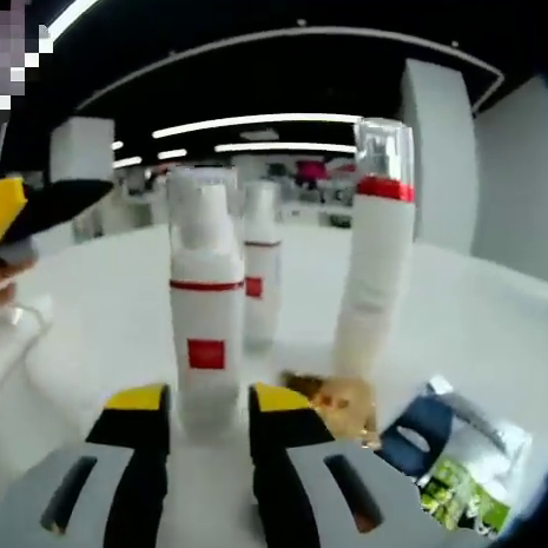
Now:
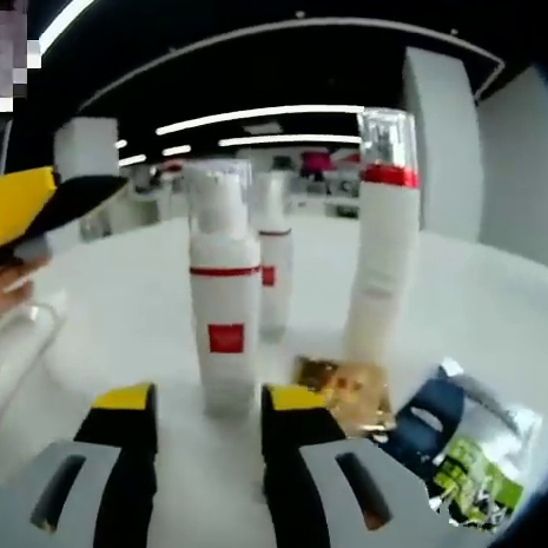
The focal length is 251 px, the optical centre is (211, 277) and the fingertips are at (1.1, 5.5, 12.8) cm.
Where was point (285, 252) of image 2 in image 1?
[274, 265]
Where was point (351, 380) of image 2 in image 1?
[337, 397]
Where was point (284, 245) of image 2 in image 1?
[273, 257]
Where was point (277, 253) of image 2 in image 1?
[265, 265]
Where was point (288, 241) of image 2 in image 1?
[277, 252]
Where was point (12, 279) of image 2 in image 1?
out of view
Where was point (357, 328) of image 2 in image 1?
[346, 343]
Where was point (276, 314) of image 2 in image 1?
[262, 327]
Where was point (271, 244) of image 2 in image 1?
[260, 255]
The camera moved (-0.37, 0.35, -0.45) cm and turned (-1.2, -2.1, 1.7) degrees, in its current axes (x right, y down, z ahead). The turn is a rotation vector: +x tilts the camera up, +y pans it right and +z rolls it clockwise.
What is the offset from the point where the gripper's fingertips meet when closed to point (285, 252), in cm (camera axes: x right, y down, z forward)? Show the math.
Match in image 1: (274, 265)
Lens distortion: small
Without the rotation = (274, 265) rotated by (1.2, 2.1, -1.7) degrees = (283, 258)
Disparity in y = 258 - 252 = 6 px, too small to triangulate
Depth by eye ≈ 16.4 cm
Right of the camera ≈ 5.0 cm
Down from the camera ≈ -1.7 cm
From the fingertips = (right, down, depth) - fingertips = (5.0, -1.7, 16.4) - (1.1, 5.5, 12.8) = (3.9, -7.2, 3.6) cm
Is that point where the fingertips would close? no
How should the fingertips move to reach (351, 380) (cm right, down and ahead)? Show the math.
Match in image 1: (337, 397)
Lens distortion: too large to triangulate
Depth by eye ≈ 13.0 cm
Right of the camera ≈ 8.8 cm
Down from the camera ≈ 6.4 cm
From the fingertips = (right, down, depth) - fingertips = (8.8, 6.4, 13.0) - (1.1, 5.5, 12.8) = (7.7, 0.9, 0.2) cm
Is that point where the fingertips would close? no
